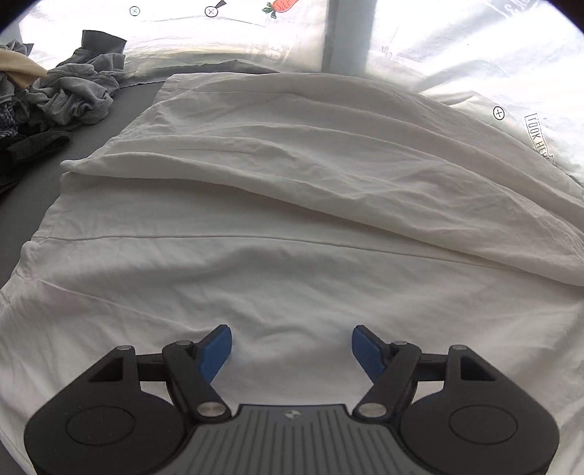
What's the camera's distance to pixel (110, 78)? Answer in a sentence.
That's 34.4 cm.

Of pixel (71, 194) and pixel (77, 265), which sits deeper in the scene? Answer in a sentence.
It's pixel (71, 194).

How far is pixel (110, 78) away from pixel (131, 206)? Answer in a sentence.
The distance is about 39.0 cm.

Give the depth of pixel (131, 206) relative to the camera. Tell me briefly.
Around 21.9 cm.

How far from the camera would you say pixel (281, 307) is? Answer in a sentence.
The depth is 17.1 cm.

